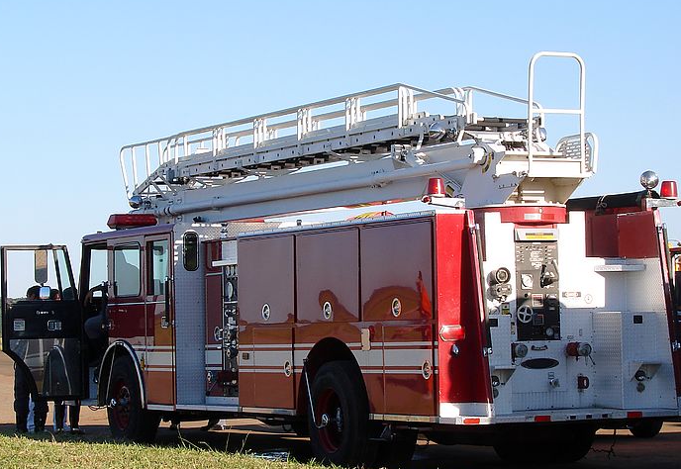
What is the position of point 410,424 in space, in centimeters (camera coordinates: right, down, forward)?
(62, 168, 1244)

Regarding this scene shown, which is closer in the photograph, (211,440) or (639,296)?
(639,296)

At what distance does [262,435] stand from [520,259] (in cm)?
689

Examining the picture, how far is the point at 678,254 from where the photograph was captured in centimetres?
2097

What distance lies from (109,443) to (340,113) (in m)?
4.61

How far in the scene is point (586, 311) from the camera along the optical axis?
1282 cm

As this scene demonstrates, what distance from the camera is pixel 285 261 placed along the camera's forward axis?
14237 millimetres

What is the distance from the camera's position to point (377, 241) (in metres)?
12.9

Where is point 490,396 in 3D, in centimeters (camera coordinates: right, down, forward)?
(127, 137, 1193)

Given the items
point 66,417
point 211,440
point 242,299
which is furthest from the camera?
point 66,417

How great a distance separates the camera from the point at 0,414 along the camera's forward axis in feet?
74.5

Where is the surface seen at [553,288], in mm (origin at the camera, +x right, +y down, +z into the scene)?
(1922, 486, 12672)

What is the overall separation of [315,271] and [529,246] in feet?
7.46

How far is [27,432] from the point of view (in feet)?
59.6

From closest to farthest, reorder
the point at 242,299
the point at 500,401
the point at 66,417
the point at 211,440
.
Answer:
the point at 500,401 → the point at 242,299 → the point at 211,440 → the point at 66,417

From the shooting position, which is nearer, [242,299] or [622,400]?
[622,400]

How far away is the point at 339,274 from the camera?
1340 centimetres

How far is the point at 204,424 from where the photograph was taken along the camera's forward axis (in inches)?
807

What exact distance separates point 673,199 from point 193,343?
586cm

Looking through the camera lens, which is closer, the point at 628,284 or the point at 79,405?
the point at 628,284

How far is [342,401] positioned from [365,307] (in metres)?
0.92

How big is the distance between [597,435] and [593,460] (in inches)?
120

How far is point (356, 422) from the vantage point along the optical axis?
13.0m
